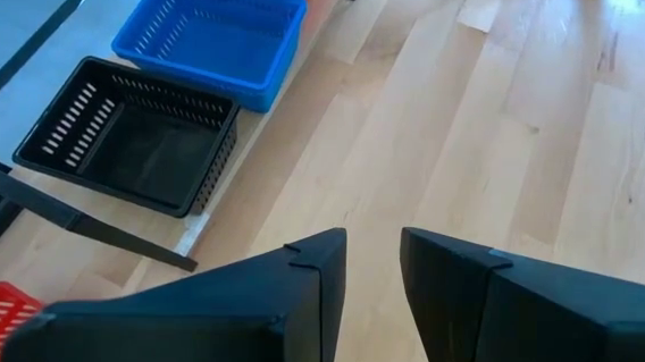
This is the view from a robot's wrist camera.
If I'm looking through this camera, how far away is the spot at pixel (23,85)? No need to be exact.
143cm, roughly.
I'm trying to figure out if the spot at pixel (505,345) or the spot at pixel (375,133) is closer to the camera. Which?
The closer one is the spot at pixel (505,345).
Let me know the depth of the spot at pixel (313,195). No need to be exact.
42cm or so.
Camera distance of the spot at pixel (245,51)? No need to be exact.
That's 41cm.
